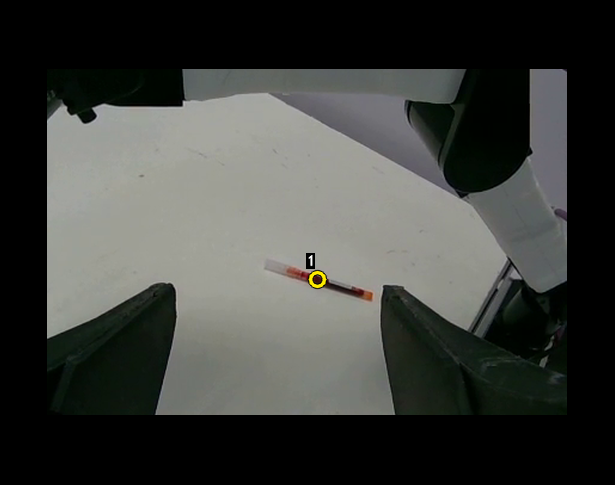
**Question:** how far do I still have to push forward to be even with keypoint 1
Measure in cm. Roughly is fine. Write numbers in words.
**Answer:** twenty-six centimetres

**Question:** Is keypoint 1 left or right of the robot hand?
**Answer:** right

